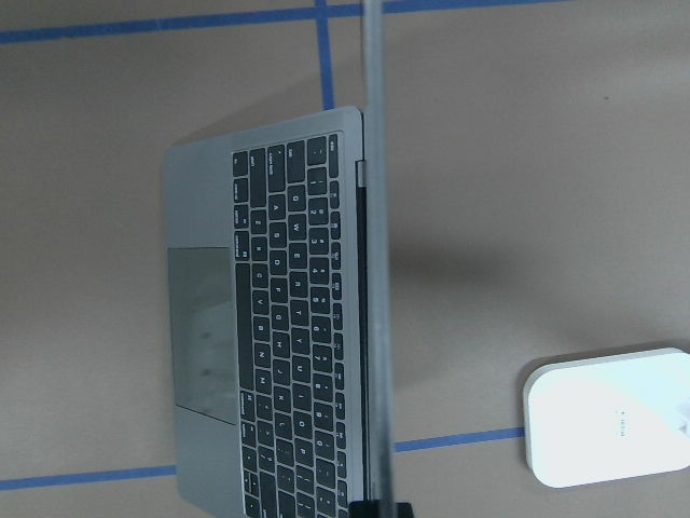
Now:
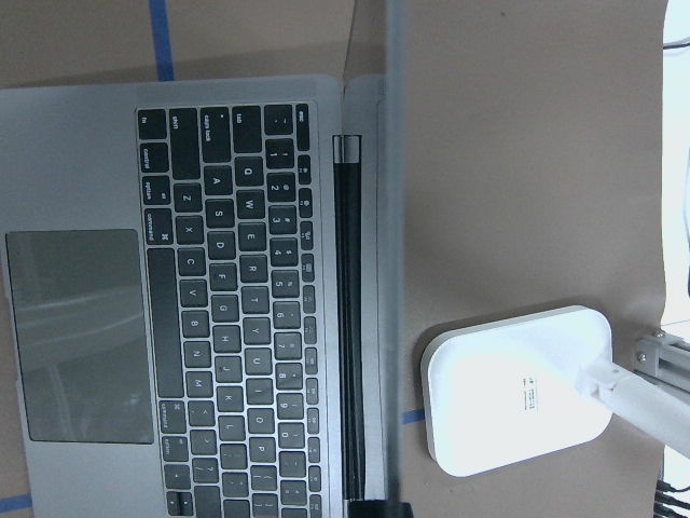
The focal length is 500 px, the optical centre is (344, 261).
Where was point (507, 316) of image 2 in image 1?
[603, 354]
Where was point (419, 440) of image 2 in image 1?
[520, 453]
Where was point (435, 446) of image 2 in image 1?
[532, 459]
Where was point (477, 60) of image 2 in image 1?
[582, 138]
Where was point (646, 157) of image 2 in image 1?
out of view
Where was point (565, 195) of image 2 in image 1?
[663, 251]
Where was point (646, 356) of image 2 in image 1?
out of view
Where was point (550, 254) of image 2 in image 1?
[647, 302]
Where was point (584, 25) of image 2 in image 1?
[687, 101]
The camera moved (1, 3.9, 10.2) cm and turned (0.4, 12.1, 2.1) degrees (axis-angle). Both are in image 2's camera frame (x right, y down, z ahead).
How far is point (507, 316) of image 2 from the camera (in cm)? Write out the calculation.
Match in image 1: (603, 354)
Lens distortion: small
Corrected for the turn = (603, 354) rotated by (-0.4, -12.1, -2.1) degrees = (484, 343)
Parallax in y = 343 - 316 = 27 px
Pixels from centre = 343 - 261 = 82 px
Depth = (focal length * move down - pixels from centre * move ahead) / parallax = (500 * 3.9 - 82 * 10.2) / 27 = (1950 - 836.4) / 27 = 1113.6 / 27 = 41.2 cm
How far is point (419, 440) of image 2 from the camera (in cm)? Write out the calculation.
Match in image 1: (520, 453)
Lens distortion: small
Corrected for the turn = (520, 453) rotated by (-0.4, -12.1, -2.1) degrees = (415, 443)
Parallax in x = 415 - 419 = -4 px, too small to triangulate
Depth ~ 40.3 cm
